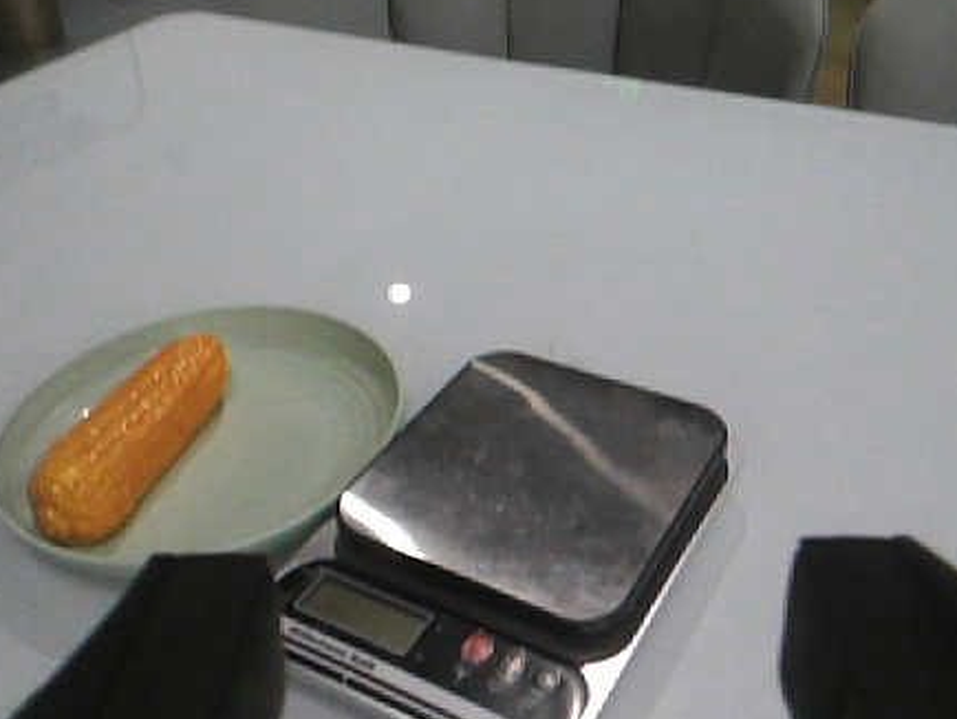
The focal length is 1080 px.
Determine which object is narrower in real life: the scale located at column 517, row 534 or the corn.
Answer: The corn.
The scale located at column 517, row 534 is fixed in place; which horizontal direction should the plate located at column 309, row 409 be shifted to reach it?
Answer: Right.
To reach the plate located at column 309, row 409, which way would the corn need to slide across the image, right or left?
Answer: Right.
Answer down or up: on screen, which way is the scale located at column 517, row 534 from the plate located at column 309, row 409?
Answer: Down.
